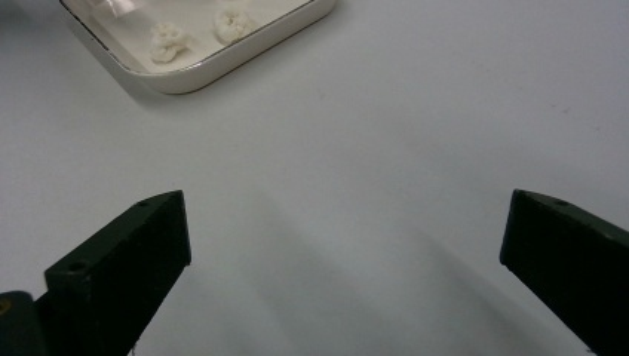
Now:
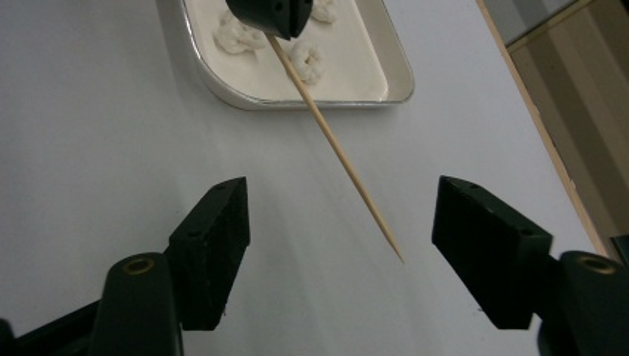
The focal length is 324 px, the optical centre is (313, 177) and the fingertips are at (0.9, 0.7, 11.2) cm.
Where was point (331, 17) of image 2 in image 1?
out of view
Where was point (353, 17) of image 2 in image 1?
out of view
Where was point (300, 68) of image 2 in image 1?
[226, 32]
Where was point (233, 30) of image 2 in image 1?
[156, 41]
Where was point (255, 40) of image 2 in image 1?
[176, 37]
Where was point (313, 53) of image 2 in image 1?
[231, 14]
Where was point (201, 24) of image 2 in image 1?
[134, 53]
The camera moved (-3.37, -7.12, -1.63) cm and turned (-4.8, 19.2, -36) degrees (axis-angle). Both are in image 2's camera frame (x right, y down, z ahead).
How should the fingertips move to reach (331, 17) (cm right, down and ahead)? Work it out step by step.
Same point in image 1: out of view, so can't triangulate
Depth by eye ≈ 20.9 cm
Right of the camera = (x − centre x) × depth / focal length = (331 − 313) × 20.9 / 324 = 1.2 cm
Down from the camera = (y − centre y) × depth / focal length = (17 − 177) × 20.9 / 324 = -10.3 cm
Offset = (right, down, depth) − fingertips = (1.2, -10.3, 20.9) − (0.9, 0.7, 11.2) = (0.3, -11.0, 9.7) cm
Would the fingertips close on that exact spot? no
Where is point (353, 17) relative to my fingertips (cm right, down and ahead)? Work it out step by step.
Same point in image 1: out of view, so can't triangulate
Depth by eye ≈ 23.9 cm
Right of the camera = (x − centre x) × depth / focal length = (353 − 313) × 23.9 / 324 = 3.0 cm
Down from the camera = (y − centre y) × depth / focal length = (17 − 177) × 23.9 / 324 = -11.8 cm
Offset = (right, down, depth) − fingertips = (3.0, -11.8, 23.9) − (0.9, 0.7, 11.2) = (2.1, -12.5, 12.7) cm
Would the fingertips close on that exact spot? no
